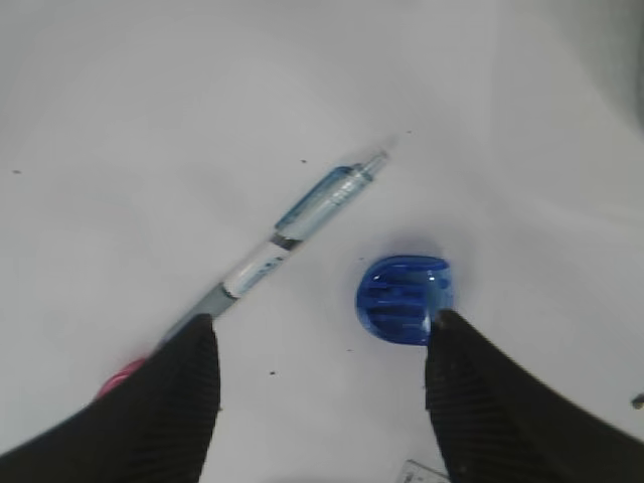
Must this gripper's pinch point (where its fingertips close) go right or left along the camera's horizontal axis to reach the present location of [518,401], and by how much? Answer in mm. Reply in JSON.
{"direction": "right", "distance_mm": 32}

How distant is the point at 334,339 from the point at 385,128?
10.3 centimetres

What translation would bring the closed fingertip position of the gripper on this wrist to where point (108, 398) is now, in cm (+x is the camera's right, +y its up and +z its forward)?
(-3.4, -0.4, -3.9)

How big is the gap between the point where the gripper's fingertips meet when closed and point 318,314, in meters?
0.118

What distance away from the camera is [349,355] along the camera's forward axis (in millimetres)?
237

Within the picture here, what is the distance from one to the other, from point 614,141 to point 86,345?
27.1cm

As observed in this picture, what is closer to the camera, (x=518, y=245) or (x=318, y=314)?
(x=518, y=245)

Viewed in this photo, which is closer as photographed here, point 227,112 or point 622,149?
point 622,149

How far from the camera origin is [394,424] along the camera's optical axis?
236mm

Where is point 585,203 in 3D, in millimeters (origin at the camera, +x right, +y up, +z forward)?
(111, 8, 211)

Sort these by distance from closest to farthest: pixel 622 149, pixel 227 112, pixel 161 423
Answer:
pixel 161 423 < pixel 622 149 < pixel 227 112

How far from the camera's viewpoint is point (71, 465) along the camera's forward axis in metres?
0.063

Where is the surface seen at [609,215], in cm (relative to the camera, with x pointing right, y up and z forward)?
(12.0, 0.3, 20.9)

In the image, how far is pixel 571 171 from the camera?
0.691 ft

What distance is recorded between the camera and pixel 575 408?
0.257 feet

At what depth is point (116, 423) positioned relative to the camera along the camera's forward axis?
74 millimetres

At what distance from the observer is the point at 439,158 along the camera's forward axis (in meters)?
0.220

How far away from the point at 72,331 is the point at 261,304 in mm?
106

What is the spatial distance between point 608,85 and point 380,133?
94 mm

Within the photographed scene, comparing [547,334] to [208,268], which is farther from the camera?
[208,268]

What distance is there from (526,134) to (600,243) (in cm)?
5.6

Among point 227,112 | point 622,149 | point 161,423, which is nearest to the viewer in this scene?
point 161,423

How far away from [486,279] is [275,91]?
0.129 m

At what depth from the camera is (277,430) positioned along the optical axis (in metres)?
0.248

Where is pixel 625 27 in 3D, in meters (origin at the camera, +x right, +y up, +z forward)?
(0.122, 0.079, 0.201)

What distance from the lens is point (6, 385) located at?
27.6cm

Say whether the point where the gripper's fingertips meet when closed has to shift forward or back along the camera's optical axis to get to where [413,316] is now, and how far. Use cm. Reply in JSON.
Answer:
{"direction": "forward", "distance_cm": 9.2}
